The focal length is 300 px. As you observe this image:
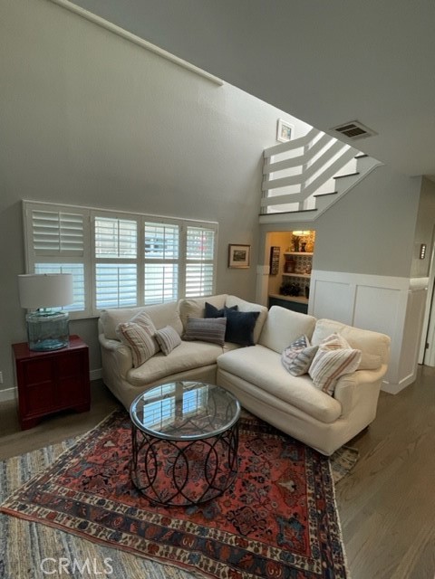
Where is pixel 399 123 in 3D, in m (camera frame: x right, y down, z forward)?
(1.23, -1.12, 2.01)

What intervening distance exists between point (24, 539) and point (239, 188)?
4.42m

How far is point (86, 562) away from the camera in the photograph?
1.50m

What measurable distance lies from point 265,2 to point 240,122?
3.55 m

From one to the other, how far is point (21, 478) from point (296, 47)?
300 cm

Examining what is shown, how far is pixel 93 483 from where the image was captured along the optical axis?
1982 mm

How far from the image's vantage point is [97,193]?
3.29 m

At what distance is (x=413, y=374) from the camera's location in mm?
3791

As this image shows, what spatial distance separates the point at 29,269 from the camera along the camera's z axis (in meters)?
2.94

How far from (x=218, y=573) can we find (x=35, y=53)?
13.6ft

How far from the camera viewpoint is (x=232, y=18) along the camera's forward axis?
4.13 feet

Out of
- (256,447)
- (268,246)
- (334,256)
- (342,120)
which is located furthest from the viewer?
(268,246)

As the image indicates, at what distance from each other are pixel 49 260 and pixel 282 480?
2.88 metres

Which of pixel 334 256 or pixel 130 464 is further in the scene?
pixel 334 256

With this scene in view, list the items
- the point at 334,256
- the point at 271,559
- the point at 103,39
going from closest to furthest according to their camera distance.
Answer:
the point at 271,559 < the point at 103,39 < the point at 334,256

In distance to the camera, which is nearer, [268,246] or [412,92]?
[412,92]

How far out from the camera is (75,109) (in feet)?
9.90

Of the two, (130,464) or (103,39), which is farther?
(103,39)

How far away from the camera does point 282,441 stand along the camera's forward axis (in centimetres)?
252

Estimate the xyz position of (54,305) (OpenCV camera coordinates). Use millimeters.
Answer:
(-1437, 140, 2631)

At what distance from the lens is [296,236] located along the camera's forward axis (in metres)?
5.64

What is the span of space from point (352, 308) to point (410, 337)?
0.71 metres

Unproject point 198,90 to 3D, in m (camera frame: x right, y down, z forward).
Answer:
(-0.25, -2.59, 3.88)
